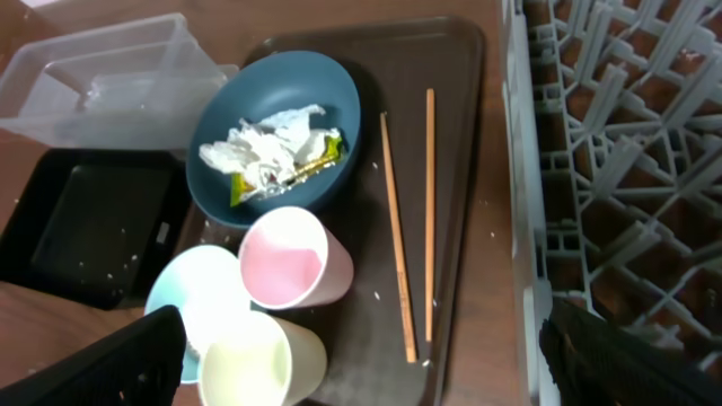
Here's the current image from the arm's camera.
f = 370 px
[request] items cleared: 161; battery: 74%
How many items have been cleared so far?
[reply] 161 items
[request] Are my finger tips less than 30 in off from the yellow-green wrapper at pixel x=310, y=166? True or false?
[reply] True.
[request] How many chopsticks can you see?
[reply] Two chopsticks
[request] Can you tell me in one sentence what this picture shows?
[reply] A dark tray on a wooden surface holds pastel cups, chopsticks and a blue bowl with crumpled tissue and a wrapper in it, with plastic containers on the left and a pale dish rack on the right.
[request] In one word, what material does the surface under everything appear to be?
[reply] Wood
